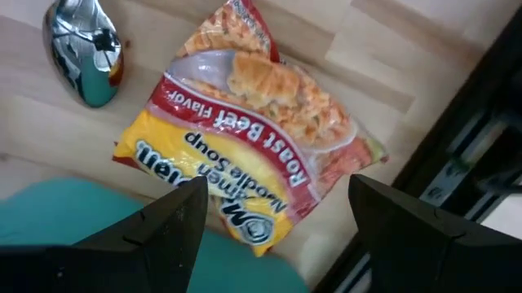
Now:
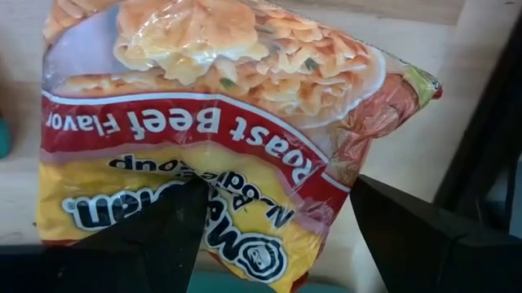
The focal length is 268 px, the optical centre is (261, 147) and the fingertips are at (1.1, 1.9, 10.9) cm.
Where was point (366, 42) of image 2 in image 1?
[350, 115]
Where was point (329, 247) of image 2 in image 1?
[292, 234]
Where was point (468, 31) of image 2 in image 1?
[412, 118]
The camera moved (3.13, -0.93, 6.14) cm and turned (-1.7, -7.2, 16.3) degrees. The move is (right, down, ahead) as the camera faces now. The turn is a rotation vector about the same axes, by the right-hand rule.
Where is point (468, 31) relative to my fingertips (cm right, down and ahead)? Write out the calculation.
Same point in image 1: (412, 118)
Lens distortion: small
With the camera's turn undone = (412, 118) rotated by (1.7, 7.2, -16.3) degrees = (443, 57)
Shift in y = 57 - 31 = 26 px
Pixels from centre = 57 - 147 = -90 px
Depth = (focal length × move down - pixels from centre × move ahead) / shift = (268 × (-0.93) - (-90) × 6.14) / 26 = (-249.24 - (-552.6)) / 26 = 303.36 / 26 = 11.7 cm
Right of the camera ≈ 9.2 cm
Down from the camera ≈ -5.2 cm
From the fingertips = (right, down, depth) - fingertips = (9.2, -5.2, 11.7) - (1.1, 1.9, 10.9) = (8.1, -7.1, 0.8) cm
Would closing now pinch that exact spot? no
